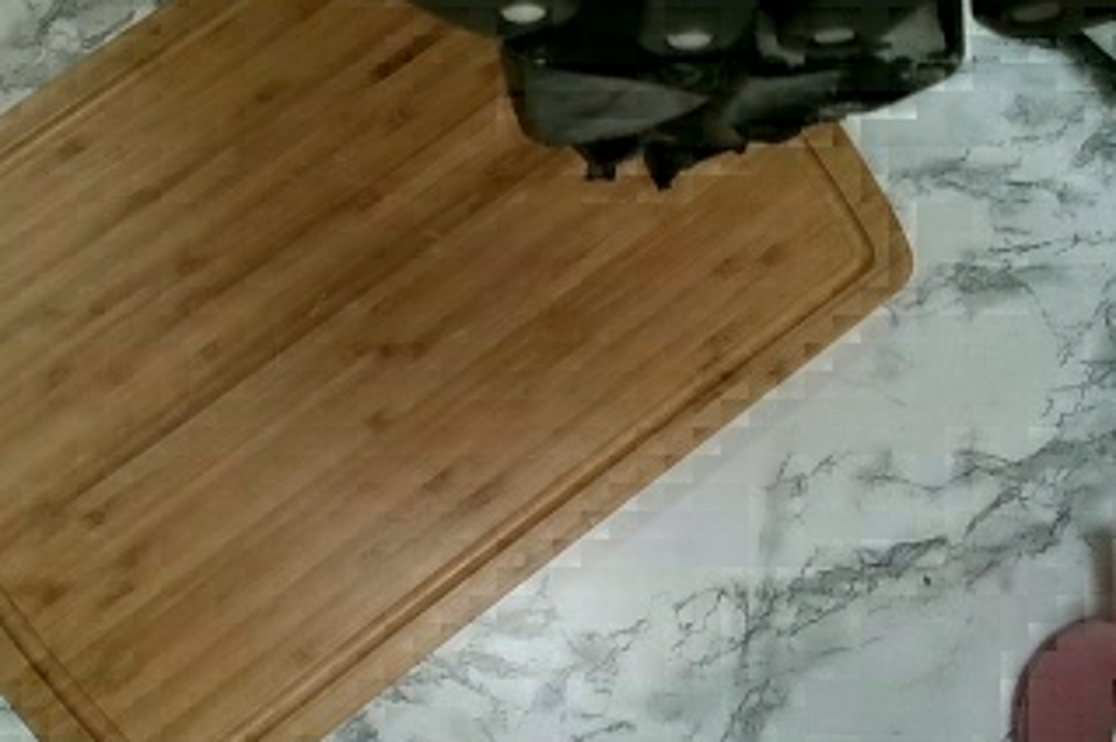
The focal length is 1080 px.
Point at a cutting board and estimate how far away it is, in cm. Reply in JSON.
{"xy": [299, 386], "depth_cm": 45.2}
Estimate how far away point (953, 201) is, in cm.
48.0
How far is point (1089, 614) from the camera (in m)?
0.45
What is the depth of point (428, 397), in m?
0.45
